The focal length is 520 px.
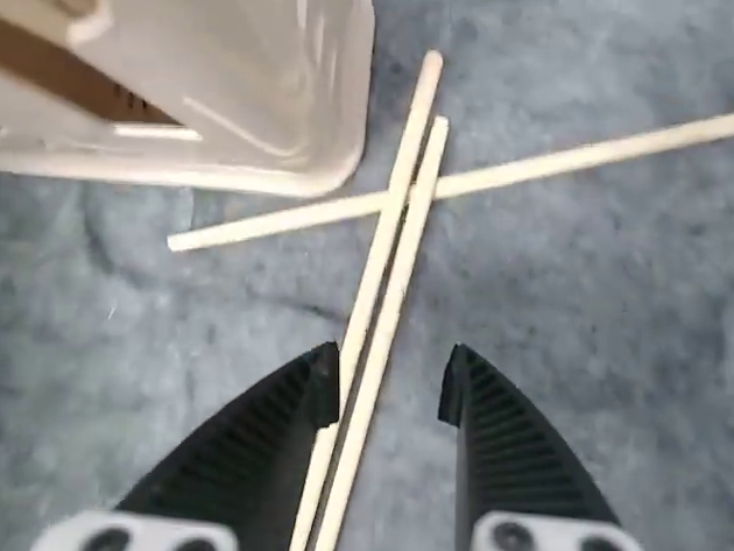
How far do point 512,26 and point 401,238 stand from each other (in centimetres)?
7.5

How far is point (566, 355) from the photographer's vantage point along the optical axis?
160 millimetres

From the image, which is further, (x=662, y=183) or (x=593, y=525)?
(x=662, y=183)

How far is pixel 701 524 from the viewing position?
0.153 meters

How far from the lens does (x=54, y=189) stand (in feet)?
0.598

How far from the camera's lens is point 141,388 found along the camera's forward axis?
17.6cm

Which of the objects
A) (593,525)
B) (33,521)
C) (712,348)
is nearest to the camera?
(593,525)

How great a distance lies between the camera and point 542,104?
16.3 centimetres

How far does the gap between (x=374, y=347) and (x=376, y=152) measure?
63 mm

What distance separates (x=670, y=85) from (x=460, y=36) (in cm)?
6.6

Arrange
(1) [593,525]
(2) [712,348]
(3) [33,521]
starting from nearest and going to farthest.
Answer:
(1) [593,525] → (2) [712,348] → (3) [33,521]

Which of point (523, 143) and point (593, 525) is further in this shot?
point (523, 143)

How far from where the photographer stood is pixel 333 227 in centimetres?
17.1

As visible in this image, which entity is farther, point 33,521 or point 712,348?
point 33,521

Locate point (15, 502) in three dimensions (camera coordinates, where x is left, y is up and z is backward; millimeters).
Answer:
(119, -77, -180)

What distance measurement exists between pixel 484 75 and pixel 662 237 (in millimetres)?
74

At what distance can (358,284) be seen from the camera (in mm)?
169

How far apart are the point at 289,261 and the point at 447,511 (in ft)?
0.306

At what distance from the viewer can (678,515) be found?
0.504ft

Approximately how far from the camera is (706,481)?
153 mm

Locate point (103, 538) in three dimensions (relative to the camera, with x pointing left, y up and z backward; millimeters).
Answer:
(36, -36, -72)

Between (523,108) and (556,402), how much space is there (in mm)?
92

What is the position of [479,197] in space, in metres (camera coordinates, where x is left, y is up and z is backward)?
(-0.036, 0.025, -0.166)
